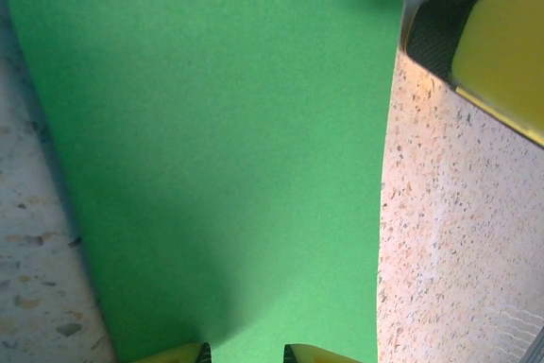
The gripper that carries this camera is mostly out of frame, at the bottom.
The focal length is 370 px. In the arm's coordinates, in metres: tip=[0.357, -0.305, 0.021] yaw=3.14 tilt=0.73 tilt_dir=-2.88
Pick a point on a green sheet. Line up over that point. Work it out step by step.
Green sheet: pixel (217, 127)
Where the gripper would land: (226, 346)
Error right in the image ≈ -0.002 m
Error up in the image ≈ 0.057 m
Image right, in the arm's axes = (cos(yaw), sin(yaw)) = (cos(3.14), sin(3.14)) = (-1.000, 0.002)
Image up, in the arm's axes = (-sin(yaw), cos(yaw)) = (-0.002, -1.000)
Move = error right × image right + error up × image up = -0.002 × (-1.000, 0.002) + 0.057 × (-0.002, -1.000) = (0.002, -0.057) m
New position = tip + move = (0.357, -0.305) + (0.002, -0.057) = (0.359, -0.362) m
Distance to move = √(0.002² + (-0.057)²) = 0.057 m
Lined up before moving (within 0.02 m)? 0.057 ≥ 0.02, so no
